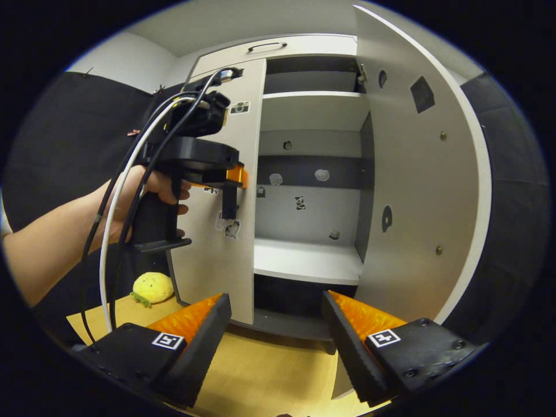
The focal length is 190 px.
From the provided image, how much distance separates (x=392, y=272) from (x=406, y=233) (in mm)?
61

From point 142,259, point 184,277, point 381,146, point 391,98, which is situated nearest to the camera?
point 391,98

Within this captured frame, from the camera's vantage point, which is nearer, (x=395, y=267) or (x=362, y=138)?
(x=395, y=267)

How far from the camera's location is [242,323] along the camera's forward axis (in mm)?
408

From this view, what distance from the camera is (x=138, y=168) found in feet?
0.462

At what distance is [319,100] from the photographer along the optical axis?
1.235 ft

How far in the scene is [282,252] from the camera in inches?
20.54

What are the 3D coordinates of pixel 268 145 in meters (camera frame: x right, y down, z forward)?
(-0.034, -0.264, 0.647)

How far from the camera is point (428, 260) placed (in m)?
0.109

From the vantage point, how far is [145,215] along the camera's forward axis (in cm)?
16.3

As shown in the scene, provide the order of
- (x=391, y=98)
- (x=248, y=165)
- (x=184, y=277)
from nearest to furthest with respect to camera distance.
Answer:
1. (x=391, y=98)
2. (x=248, y=165)
3. (x=184, y=277)

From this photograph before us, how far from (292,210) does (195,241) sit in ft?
1.176

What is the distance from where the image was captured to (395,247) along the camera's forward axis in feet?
0.629

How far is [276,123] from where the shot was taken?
55.4cm

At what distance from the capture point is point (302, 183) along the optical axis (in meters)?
0.631

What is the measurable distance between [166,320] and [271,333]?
1.378 ft

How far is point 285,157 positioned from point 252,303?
0.538 m

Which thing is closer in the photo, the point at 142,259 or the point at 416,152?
the point at 416,152

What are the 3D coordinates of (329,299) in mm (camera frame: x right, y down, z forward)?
(43, 85, 131)

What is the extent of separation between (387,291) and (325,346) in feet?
1.362

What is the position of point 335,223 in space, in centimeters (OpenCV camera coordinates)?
(20.0, 6.0, 61.5)

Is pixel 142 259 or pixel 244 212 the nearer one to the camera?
pixel 244 212

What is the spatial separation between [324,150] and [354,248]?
392 millimetres
